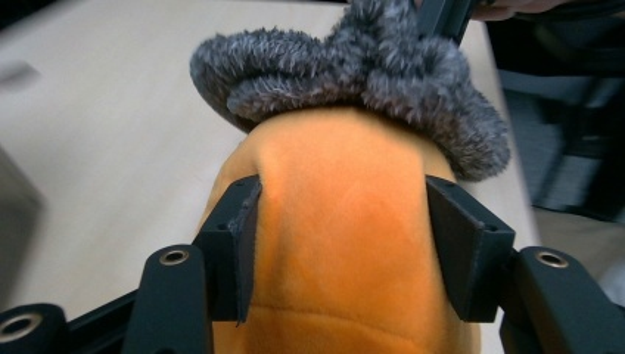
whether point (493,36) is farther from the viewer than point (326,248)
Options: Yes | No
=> Yes
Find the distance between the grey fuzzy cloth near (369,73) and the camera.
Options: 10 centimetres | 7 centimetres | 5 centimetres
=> 10 centimetres
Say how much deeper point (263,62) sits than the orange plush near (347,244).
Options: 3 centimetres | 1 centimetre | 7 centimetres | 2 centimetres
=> 3 centimetres
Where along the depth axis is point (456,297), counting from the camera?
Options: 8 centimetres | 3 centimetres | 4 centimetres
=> 8 centimetres
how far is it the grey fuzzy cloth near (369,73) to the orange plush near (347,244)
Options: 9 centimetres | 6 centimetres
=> 6 centimetres
